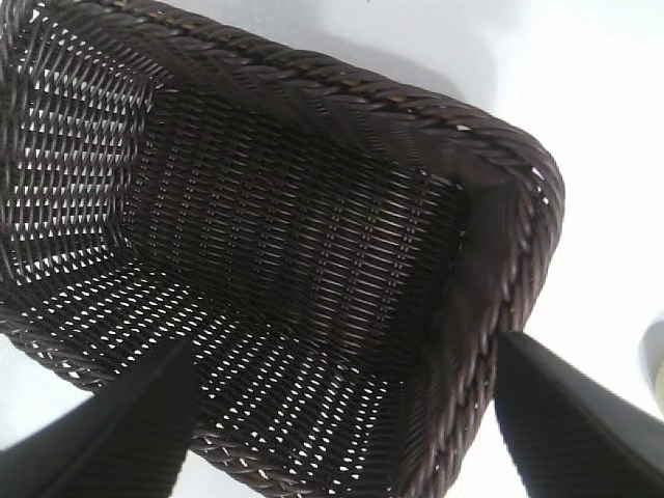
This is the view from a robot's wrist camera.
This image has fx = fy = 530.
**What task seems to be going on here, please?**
Possibly reaching towards or into a basket.

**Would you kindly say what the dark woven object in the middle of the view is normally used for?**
It is normally used for holding, storing or carrying things such as bread, fruit or small household items.

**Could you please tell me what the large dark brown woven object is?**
It is an empty rectangular wicker-style basket.

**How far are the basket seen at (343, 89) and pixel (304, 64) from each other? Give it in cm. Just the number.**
2.1

